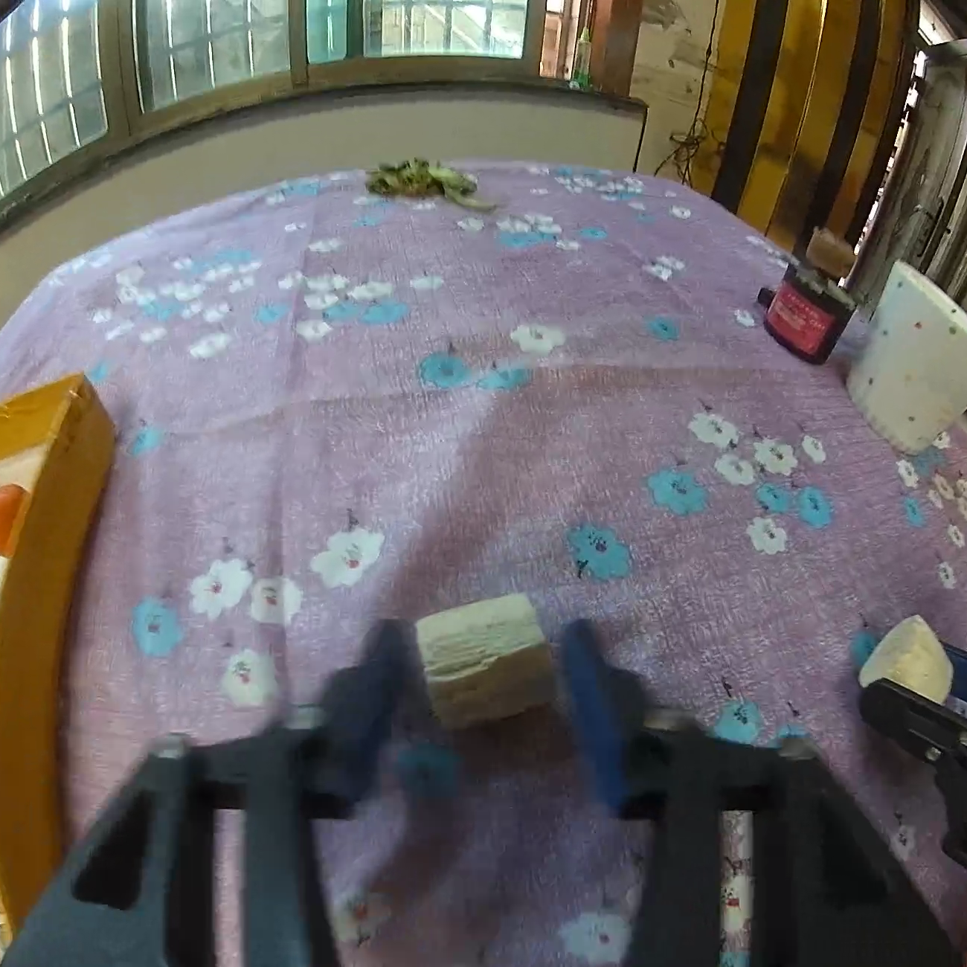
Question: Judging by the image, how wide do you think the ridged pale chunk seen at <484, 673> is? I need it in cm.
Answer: 3.1 cm

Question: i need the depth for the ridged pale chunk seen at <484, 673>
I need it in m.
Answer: 0.104 m

